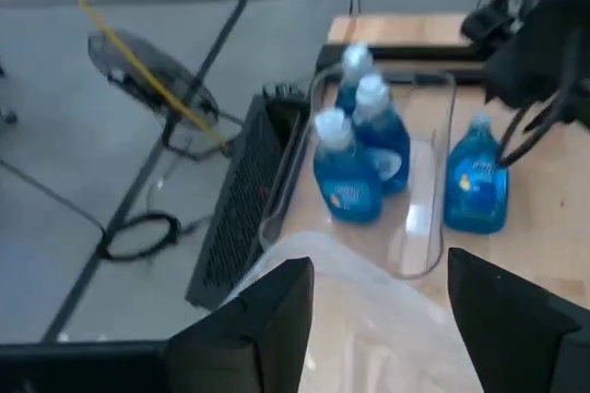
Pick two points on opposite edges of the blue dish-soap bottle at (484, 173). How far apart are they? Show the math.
Actual span ≈ 6.9 cm
Edge pixels: (447, 172), (509, 174)
Span in the image = √((509 − 447)² + (174 − 172)²) = 62 px
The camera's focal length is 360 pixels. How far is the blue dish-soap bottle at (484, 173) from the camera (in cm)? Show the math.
Depth = focal length × actual span / span in the image = 360 × 6.9 / 62 = 40.1 cm
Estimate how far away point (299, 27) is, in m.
2.13
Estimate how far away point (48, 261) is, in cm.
155.3
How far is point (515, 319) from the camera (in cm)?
6.9
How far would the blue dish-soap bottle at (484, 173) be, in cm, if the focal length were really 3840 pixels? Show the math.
Depth = focal length × actual span / span in the image = 3840 × 6.9 / 62 = 427.4 cm
